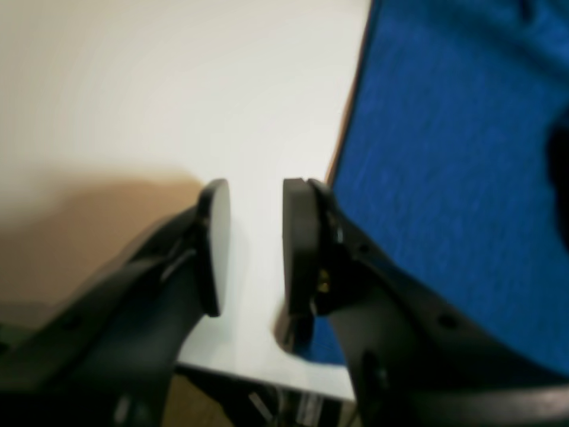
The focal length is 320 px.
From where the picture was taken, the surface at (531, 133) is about 0.20 m away.
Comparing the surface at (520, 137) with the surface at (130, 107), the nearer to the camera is the surface at (130, 107).
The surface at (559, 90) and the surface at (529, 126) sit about 0.03 m from each other.
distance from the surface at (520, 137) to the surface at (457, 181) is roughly 0.05 m
